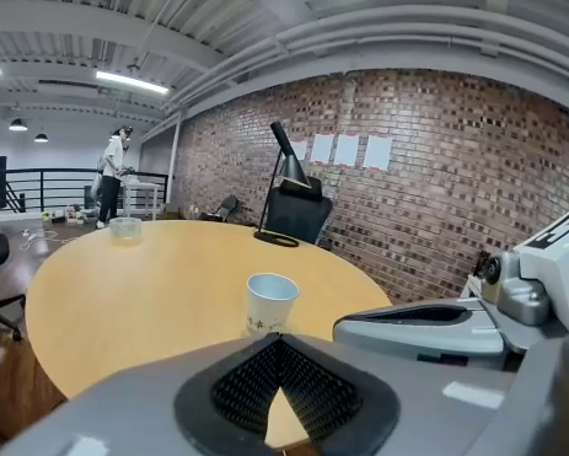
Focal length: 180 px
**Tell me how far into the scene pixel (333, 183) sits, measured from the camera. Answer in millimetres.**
1760 millimetres

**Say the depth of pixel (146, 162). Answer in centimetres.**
467.4 centimetres

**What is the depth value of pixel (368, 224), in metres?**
1.564 metres

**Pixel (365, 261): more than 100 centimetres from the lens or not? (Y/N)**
Y

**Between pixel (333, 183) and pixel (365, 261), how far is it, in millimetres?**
788 millimetres

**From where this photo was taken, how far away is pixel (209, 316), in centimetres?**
26.8 centimetres

